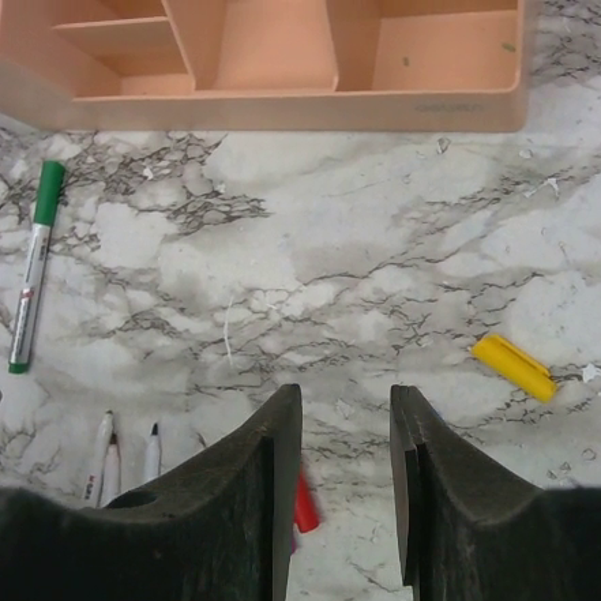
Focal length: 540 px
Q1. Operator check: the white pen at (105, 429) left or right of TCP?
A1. Left for the white pen at (105, 429).

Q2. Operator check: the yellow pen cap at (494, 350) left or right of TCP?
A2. Right for the yellow pen cap at (494, 350).

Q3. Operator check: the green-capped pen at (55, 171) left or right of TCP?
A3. Left for the green-capped pen at (55, 171).

